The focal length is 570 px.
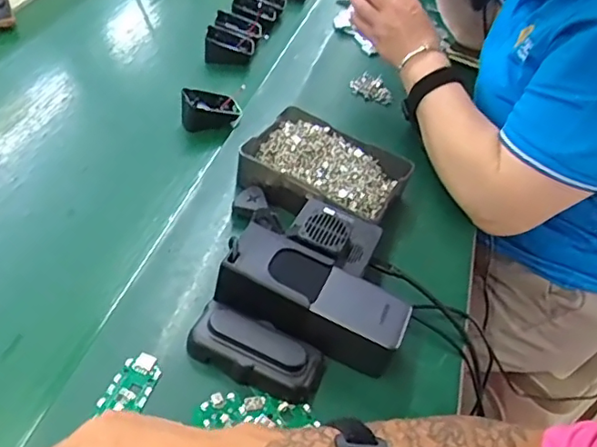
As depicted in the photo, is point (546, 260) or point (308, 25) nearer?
point (546, 260)

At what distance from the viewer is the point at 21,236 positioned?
53.4cm

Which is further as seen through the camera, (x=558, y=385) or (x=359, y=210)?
(x=558, y=385)

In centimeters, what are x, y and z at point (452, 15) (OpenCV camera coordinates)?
(23.4, -31.5, 87.0)

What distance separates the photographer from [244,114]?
28.39 inches

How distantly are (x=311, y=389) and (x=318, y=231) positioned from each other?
136 millimetres

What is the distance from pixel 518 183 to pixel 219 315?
337mm

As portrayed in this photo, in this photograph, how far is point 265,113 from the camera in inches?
28.46

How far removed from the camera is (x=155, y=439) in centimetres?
32.6

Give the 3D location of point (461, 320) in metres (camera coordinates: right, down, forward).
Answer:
(0.152, 0.090, 0.535)

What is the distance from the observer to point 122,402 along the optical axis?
41.9 centimetres

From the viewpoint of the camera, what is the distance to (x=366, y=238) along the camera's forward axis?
528 mm

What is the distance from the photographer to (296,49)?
0.818 m

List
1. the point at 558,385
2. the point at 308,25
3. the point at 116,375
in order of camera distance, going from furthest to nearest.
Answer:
1. the point at 308,25
2. the point at 558,385
3. the point at 116,375

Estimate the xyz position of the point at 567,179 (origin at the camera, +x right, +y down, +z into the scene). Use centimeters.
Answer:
(26.2, -4.3, 56.4)

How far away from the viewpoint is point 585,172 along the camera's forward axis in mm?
553

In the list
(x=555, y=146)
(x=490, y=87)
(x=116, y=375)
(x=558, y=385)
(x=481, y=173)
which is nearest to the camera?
(x=116, y=375)

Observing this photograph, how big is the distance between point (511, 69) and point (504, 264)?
23.6 centimetres

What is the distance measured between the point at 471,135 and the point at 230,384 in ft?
1.200

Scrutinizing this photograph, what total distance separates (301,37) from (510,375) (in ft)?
1.885

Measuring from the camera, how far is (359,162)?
0.621 meters

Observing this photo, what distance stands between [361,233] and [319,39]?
47.2cm

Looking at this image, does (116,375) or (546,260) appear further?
(546,260)
